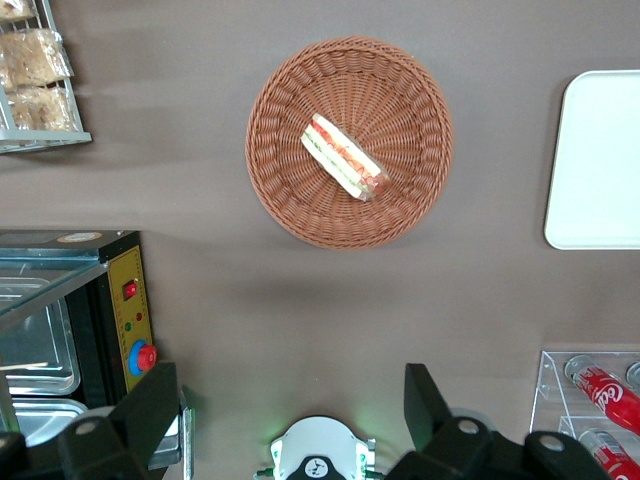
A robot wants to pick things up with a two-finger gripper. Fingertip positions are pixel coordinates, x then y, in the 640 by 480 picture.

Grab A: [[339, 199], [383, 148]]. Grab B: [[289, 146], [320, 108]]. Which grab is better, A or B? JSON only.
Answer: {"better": "A", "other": "slips"}

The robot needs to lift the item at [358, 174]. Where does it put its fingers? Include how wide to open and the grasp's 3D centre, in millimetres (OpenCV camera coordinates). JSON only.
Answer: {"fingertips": [[330, 183], [363, 141]], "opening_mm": 71, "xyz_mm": [32, -110, 517]}

